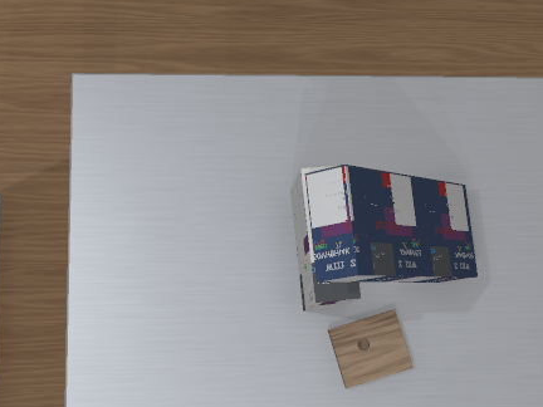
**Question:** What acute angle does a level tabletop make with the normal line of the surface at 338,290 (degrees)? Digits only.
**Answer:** 90

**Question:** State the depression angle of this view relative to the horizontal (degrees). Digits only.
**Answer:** 80

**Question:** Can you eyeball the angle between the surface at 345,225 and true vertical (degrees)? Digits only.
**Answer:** 50

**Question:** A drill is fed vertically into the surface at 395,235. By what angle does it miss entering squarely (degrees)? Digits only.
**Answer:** 49

